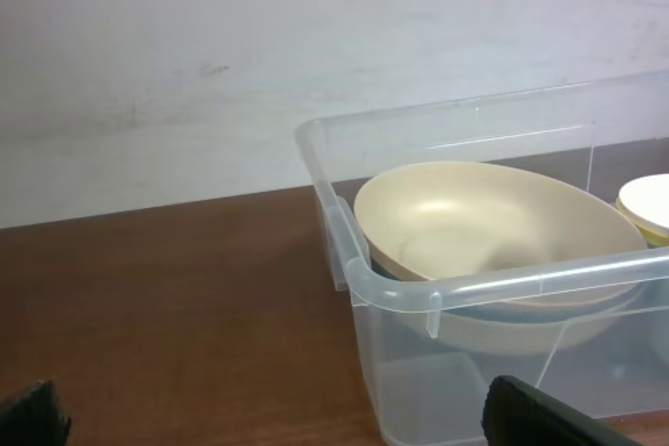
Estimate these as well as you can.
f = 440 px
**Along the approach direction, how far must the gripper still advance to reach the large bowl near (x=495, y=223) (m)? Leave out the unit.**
0.299

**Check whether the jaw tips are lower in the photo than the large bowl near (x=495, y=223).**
yes

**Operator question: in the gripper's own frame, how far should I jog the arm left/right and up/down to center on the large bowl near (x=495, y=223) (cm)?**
19.7 right / 8.6 down

